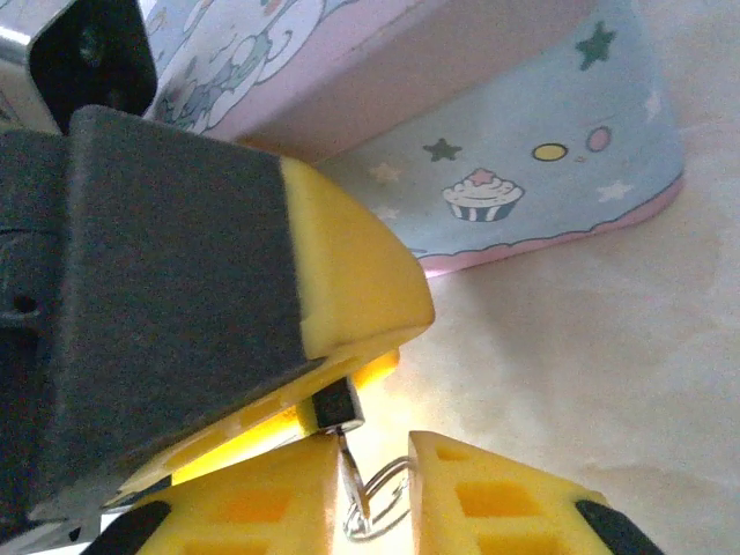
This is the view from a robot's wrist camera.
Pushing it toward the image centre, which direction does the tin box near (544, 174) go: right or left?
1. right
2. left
2.

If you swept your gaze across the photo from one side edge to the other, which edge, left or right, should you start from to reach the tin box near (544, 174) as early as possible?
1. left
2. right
2.

